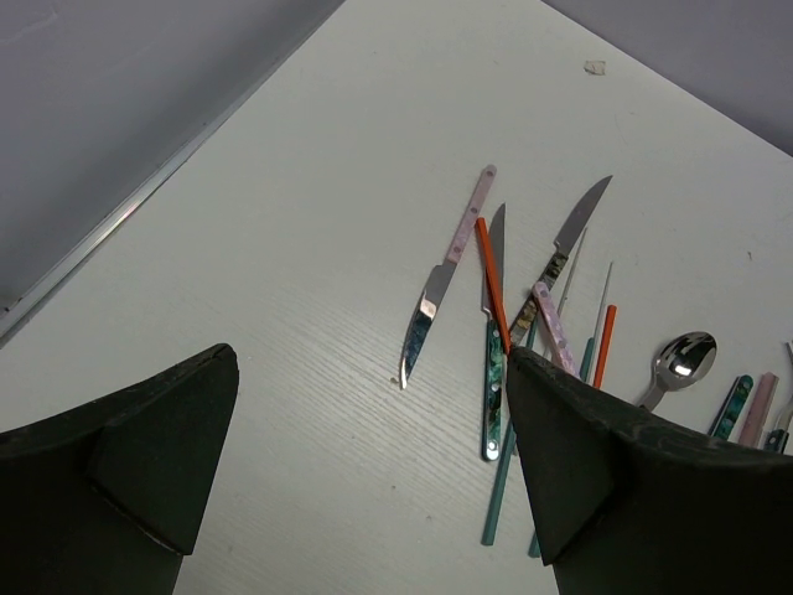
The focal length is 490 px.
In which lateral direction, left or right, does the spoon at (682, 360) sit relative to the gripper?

The spoon at (682, 360)? right.

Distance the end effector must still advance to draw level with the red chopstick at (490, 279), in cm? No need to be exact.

The red chopstick at (490, 279) is 20 cm ahead.

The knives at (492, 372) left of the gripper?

Nope.

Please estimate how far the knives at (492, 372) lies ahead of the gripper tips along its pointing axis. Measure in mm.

Something like 128 mm.

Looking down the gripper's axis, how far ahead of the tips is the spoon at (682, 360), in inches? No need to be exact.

Approx. 6 in.

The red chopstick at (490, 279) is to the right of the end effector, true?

Yep.

